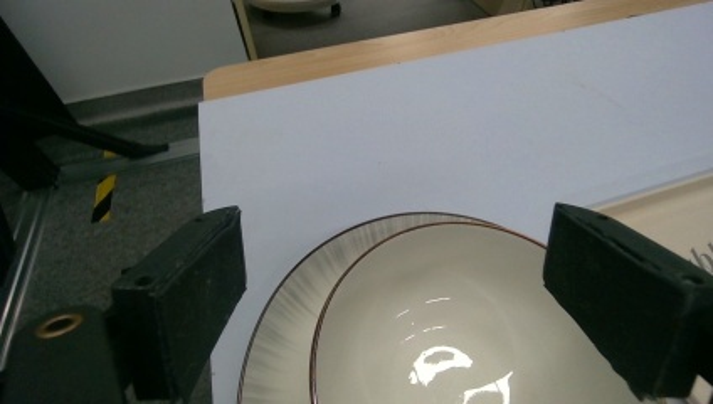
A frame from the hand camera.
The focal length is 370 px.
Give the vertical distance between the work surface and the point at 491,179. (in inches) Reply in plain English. Its height is 0 inches.
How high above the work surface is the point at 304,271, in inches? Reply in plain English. It's 1 inch up.
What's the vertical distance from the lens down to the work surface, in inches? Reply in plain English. The camera is at 8 inches.
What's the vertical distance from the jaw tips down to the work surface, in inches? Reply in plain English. The drop is 4 inches.
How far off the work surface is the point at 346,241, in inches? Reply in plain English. It's 1 inch up.
